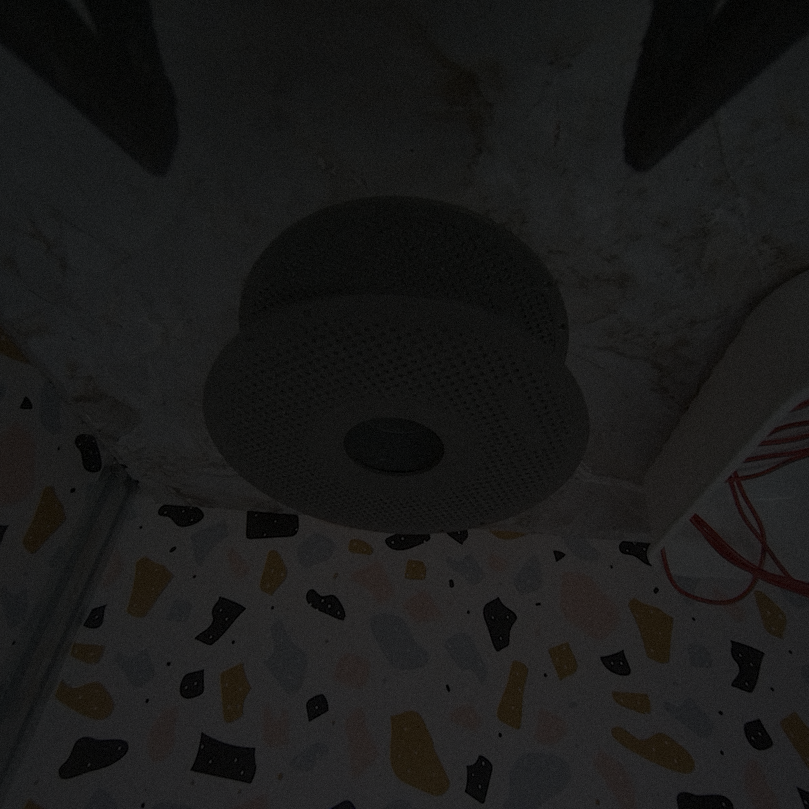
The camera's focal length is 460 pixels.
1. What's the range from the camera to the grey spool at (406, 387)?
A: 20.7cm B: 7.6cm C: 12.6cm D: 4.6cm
A
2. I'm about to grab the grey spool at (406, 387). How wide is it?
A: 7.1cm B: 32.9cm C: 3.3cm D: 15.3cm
D
